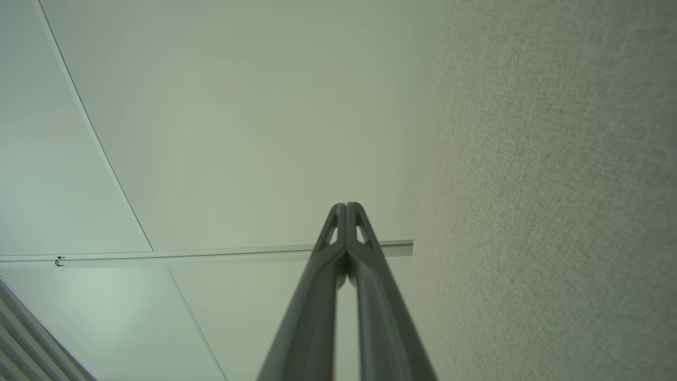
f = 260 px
- Along the viewing direction, how far away is the point at (207, 239)?
- Approx. 720 mm
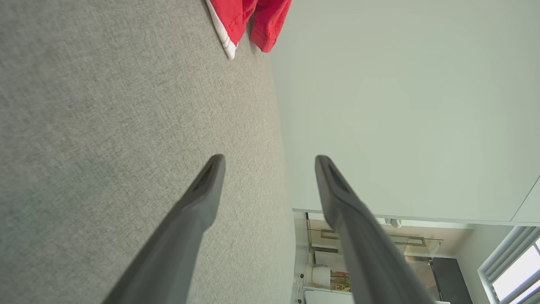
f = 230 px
- Along the viewing direction, how far away is the point at (236, 266)?
- Approx. 216 mm
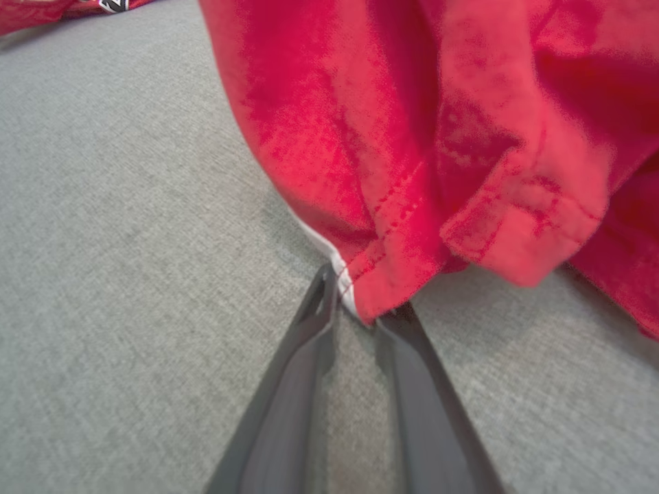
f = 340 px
- Along the viewing direction, how far away is the point at (9, 158)?
- Approx. 165 mm
